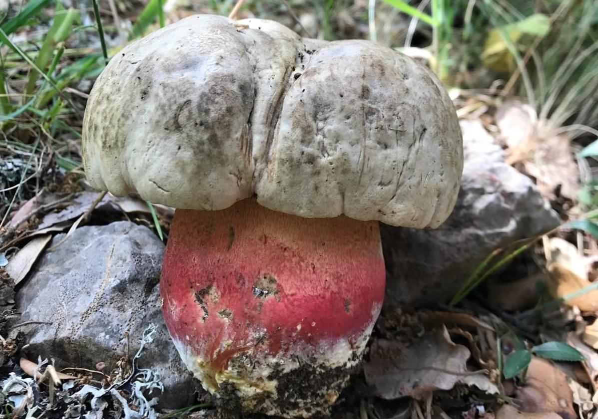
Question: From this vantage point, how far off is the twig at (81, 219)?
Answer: It's 258 mm away.

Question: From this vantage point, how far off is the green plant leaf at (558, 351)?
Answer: It's 246 mm away.

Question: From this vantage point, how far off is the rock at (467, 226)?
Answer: It's 283 mm away.

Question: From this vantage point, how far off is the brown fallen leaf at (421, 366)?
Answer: It's 244 mm away.

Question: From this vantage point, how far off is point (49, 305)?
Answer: It's 229 mm away.

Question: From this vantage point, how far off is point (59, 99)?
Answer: It's 280 mm away.

